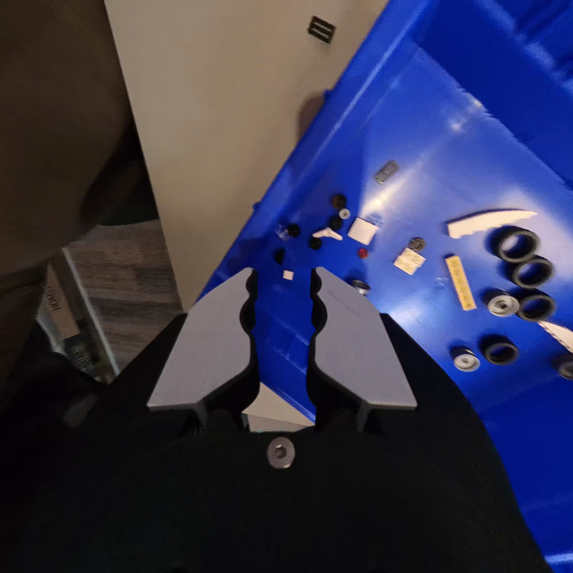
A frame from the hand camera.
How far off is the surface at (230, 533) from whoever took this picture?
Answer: Around 0.040 m
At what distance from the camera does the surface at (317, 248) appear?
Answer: Around 0.208 m
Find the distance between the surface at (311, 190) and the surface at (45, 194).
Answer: Around 0.206 m
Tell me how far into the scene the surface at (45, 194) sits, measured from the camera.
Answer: Around 0.185 m
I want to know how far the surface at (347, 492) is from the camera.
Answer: Around 0.044 m
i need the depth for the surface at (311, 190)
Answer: Around 0.190 m
